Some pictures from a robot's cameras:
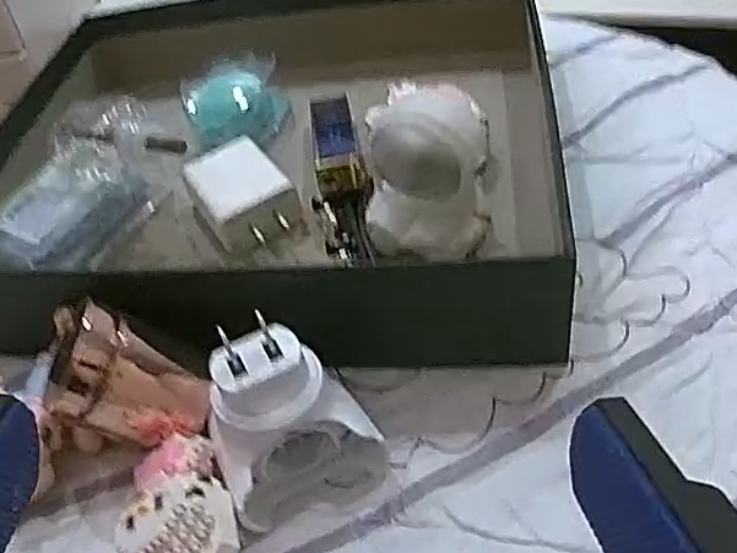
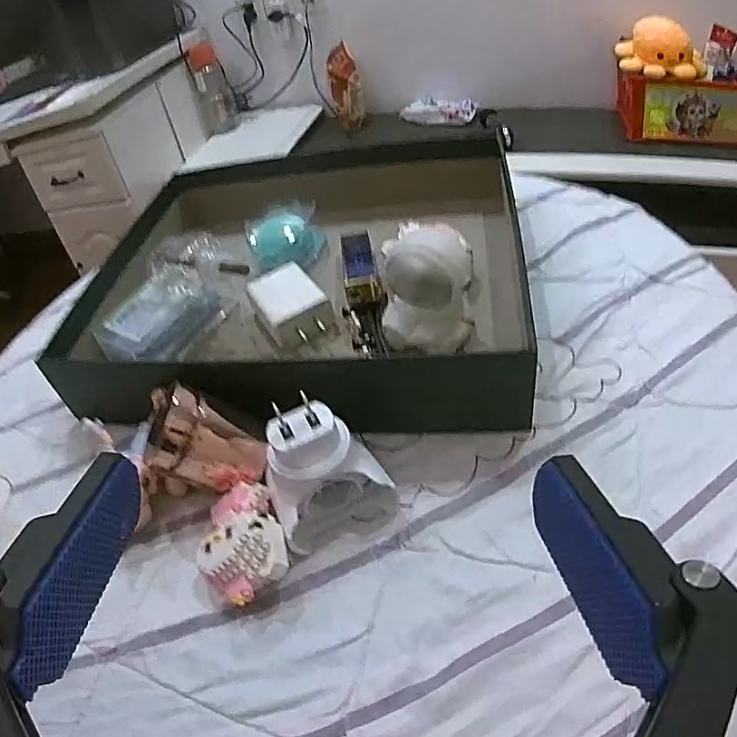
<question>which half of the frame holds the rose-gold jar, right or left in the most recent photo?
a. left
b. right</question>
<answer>a.</answer>
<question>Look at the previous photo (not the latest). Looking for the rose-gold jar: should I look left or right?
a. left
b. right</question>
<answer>a.</answer>
